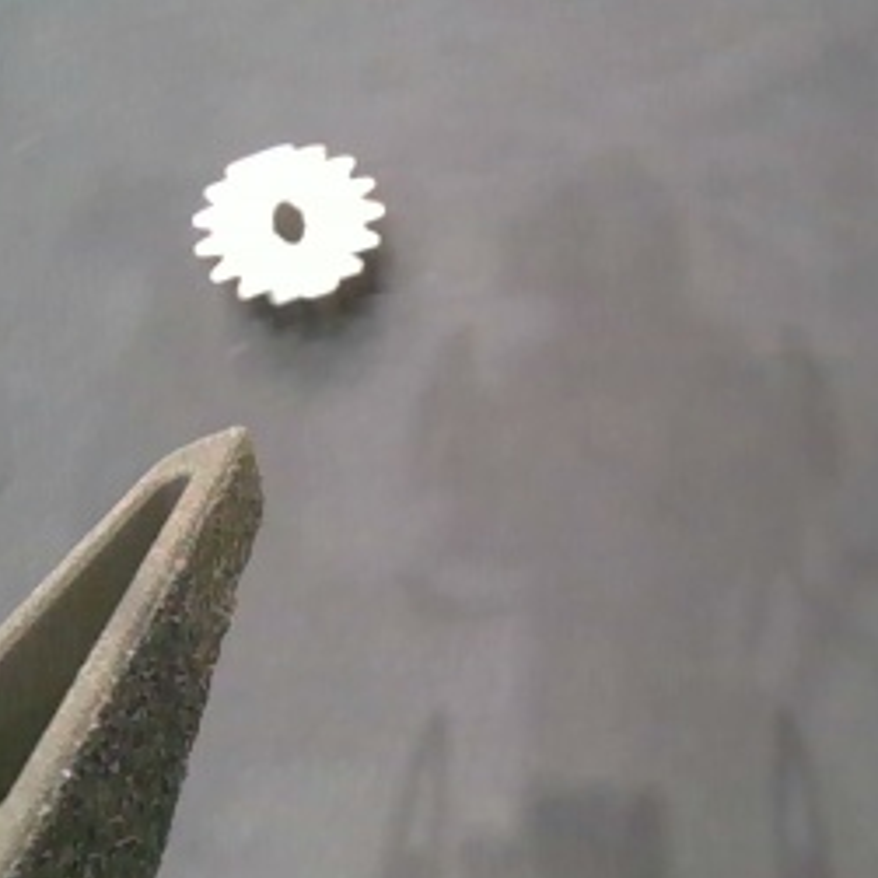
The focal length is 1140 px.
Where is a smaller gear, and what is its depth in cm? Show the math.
Location: (285, 218)
Edge pixels: (205, 233), (383, 215)
Span in pixels = sqrt((383 - 205)**2 + (233 - 215)**2) = 179 px
Physical span ~ 5.2 cm
Depth = focal length * physical span / span in pixels = 1140 * 5.2 / 179 = 33.1 cm
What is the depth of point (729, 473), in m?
0.36
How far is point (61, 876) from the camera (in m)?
0.08
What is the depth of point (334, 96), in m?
0.38
